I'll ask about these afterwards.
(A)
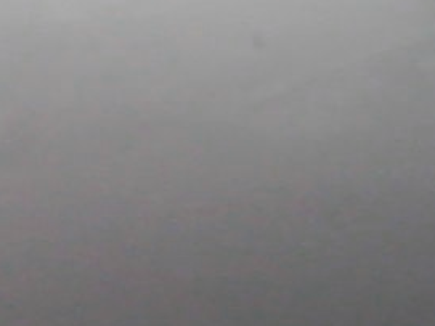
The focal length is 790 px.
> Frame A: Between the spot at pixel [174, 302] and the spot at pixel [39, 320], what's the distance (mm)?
55 mm
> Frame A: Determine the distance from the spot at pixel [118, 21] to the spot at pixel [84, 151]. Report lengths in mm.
203 mm
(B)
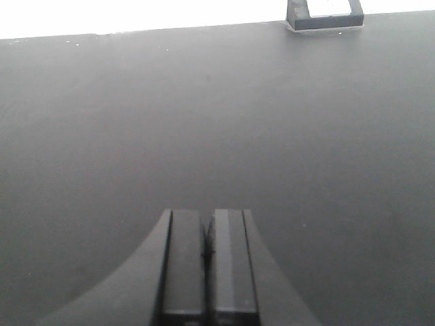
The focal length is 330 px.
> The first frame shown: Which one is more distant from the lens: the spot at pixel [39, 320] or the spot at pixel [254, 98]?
The spot at pixel [254, 98]
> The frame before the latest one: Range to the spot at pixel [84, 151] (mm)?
453 mm
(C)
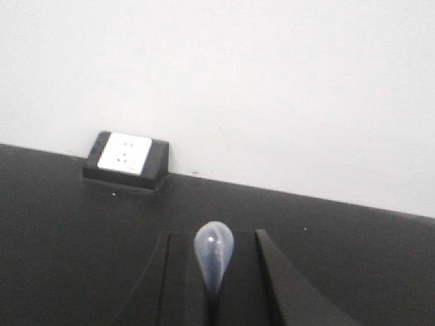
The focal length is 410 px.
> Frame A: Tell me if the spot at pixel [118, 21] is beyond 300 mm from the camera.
Yes
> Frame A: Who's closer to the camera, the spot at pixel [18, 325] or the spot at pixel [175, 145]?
The spot at pixel [18, 325]
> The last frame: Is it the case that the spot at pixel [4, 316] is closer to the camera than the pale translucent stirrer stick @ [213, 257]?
No
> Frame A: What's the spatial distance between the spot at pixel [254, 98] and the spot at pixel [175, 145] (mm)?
69 mm
